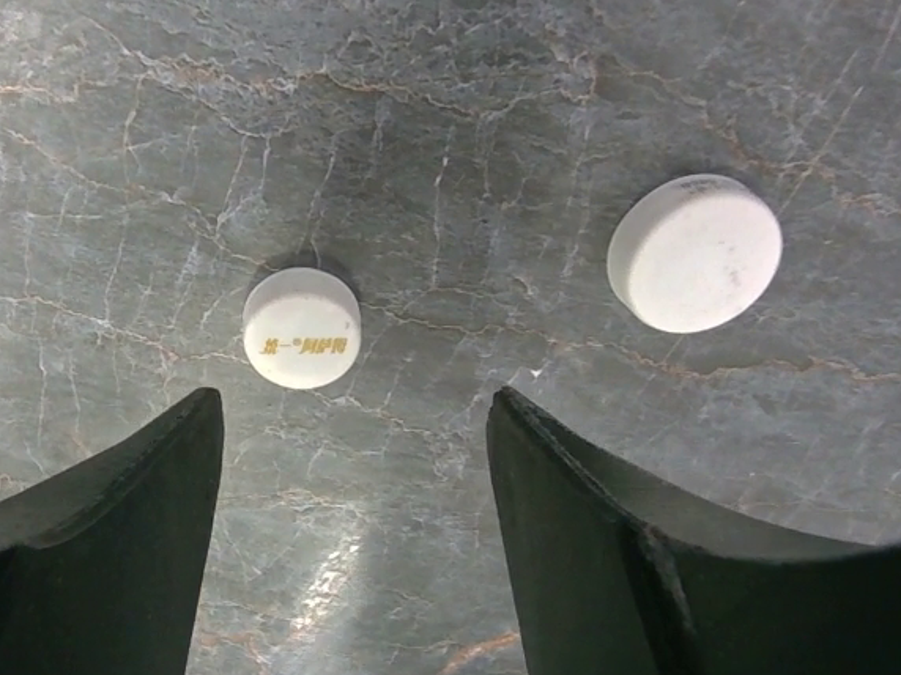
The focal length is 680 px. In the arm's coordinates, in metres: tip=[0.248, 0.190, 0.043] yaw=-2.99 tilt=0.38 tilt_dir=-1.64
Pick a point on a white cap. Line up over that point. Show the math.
White cap: at (697, 241)
Spot straight below the gripper: (348, 345)
Error right in the image ≈ 0.084 m
Error up in the image ≈ 0.026 m
Image right, in the arm's axes = (cos(yaw), sin(yaw)) = (cos(-2.99), sin(-2.99)) = (-0.989, -0.151)
Image up, in the arm's axes = (-sin(yaw), cos(yaw)) = (0.151, -0.989)
Move = error right × image right + error up × image up = 0.084 × (-0.989, -0.151) + 0.026 × (0.151, -0.989) = (-0.079, -0.038) m
New position = tip + move = (0.248, 0.190) + (-0.079, -0.038) = (0.169, 0.152) m
Length of the move = √((-0.079)² + (-0.038)²) = 0.088 m
Lined up before the move (within 0.02 m)? 0.088 ≥ 0.02, so no
